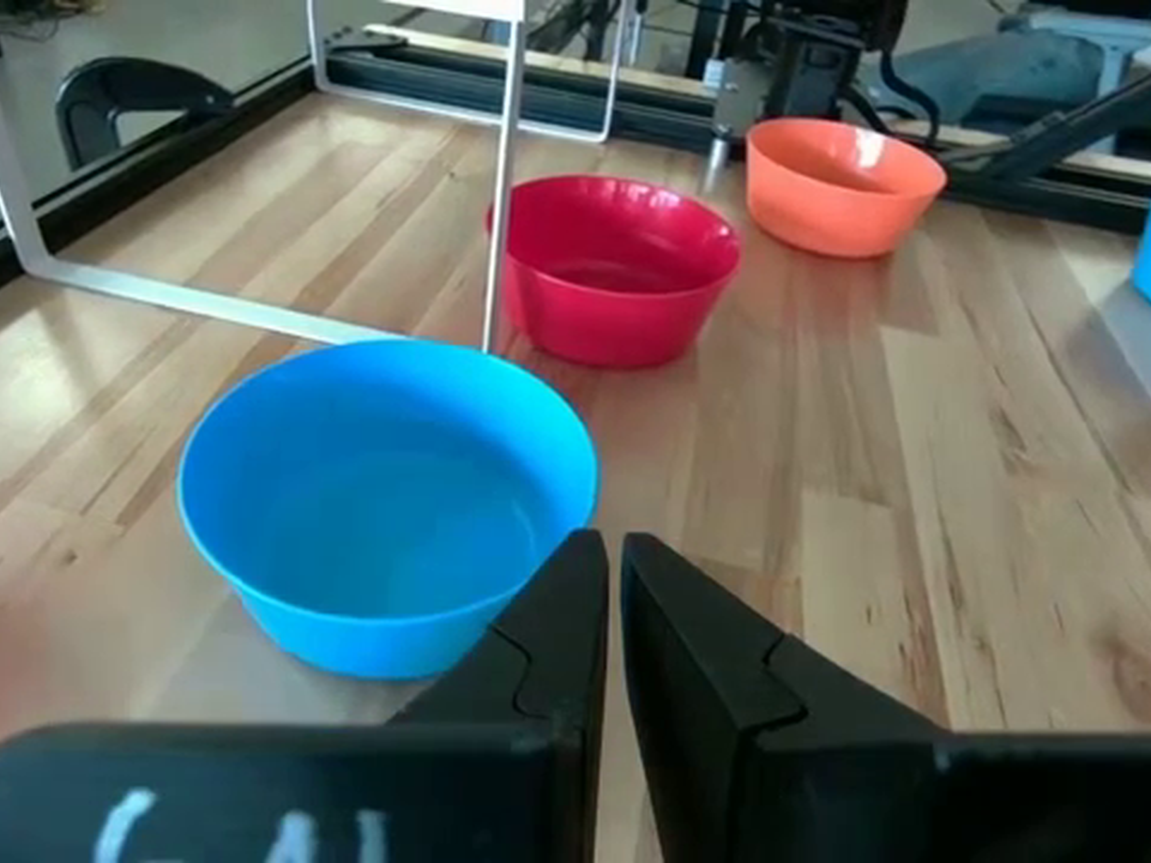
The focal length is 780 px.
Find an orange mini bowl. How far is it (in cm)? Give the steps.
Position in the image: (845, 202)
Opposite edges: (748, 167), (923, 211)
Span in the image = sqrt((923 - 748)^2 + (211 - 167)^2) = 180 px
Real span ≈ 10.1 cm
Distance = focal length * real span / span in the image = 780 * 10.1 / 180 = 43.8 cm
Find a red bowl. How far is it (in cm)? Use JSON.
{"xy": [622, 264], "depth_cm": 40.7}
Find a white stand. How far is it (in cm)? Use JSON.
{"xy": [99, 279], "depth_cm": 35.4}
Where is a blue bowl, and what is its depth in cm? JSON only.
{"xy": [387, 487], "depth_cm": 27.3}
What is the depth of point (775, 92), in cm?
53.3
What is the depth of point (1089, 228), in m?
0.545
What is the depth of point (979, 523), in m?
0.297
